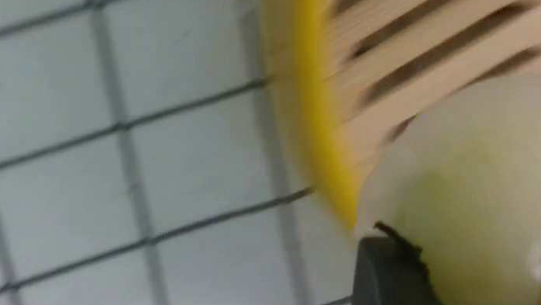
distance camera point <361, 12>
(Unit: cm) No need to be exact.
=> 21 cm.
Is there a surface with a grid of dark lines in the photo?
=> Yes, a pale surface with a grid of dark lines is in view.
Report the depth value at point <346, 198>. (Unit: cm) No need to be exact.
=> 22 cm.
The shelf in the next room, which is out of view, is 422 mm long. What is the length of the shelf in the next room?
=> 422 mm
How far does the camera sit from the pale yellow-green dumpling at <472, 193> in cm? No need to be exact.
=> 11 cm.
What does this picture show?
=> It is a close view of a smooth, pale yellow-green rounded object over tan slats with a yellow rim, beside a pale surface marked with dark lines.
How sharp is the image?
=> Blurry and soft
Depth-wise, point <132, 262> or point <325, 143>: which comes first?
=> Point <325, 143>.
